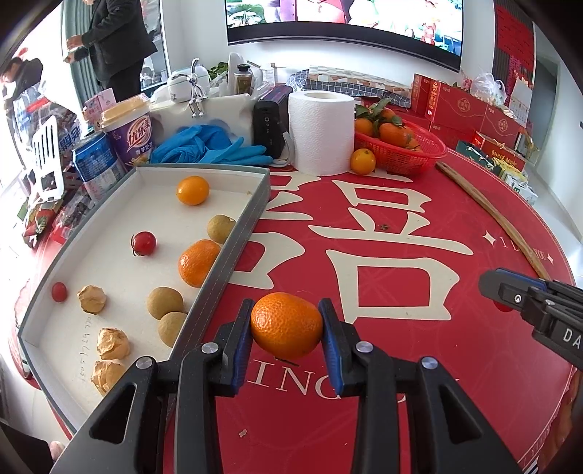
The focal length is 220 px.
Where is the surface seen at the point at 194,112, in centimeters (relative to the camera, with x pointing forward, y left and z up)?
(24.3, 12.4, 18.4)

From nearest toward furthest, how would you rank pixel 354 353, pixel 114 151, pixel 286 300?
pixel 354 353 → pixel 286 300 → pixel 114 151

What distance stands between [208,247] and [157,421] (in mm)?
123

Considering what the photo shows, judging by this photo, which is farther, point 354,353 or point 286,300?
point 286,300

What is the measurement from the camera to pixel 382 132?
0.823 feet

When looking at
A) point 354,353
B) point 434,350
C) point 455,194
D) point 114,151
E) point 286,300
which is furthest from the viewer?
point 455,194

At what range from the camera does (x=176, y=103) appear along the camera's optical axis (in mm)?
245

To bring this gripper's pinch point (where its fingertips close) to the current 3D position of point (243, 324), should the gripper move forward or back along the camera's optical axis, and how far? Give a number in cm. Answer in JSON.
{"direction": "back", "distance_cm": 3.7}

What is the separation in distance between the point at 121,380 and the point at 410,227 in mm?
257

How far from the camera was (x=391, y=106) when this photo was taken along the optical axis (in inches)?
44.76

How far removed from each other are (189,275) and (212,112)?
22.5 cm

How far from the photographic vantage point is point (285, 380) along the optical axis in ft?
0.417

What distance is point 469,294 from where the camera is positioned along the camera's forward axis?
15.5 cm

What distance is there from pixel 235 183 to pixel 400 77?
1.864 meters

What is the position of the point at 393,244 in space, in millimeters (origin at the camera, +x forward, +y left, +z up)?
(197, -102, 5)

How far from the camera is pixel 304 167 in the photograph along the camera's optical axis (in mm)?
271

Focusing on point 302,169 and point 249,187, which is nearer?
point 249,187

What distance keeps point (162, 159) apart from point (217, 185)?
10.4cm

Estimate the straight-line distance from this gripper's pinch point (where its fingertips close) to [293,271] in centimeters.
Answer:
5.4

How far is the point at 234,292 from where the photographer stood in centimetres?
17.0

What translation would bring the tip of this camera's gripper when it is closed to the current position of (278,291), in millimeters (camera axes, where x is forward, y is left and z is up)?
(40, 6, 2)

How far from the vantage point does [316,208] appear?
23.0cm

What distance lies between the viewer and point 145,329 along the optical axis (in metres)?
0.143

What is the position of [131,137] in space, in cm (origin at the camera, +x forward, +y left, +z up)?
(22.3, 21.0, 15.1)

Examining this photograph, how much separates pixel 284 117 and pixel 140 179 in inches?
8.72

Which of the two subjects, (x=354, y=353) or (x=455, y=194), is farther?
(x=455, y=194)

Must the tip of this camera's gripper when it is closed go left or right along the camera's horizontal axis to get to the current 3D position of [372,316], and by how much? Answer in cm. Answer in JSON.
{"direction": "right", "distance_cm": 6.4}
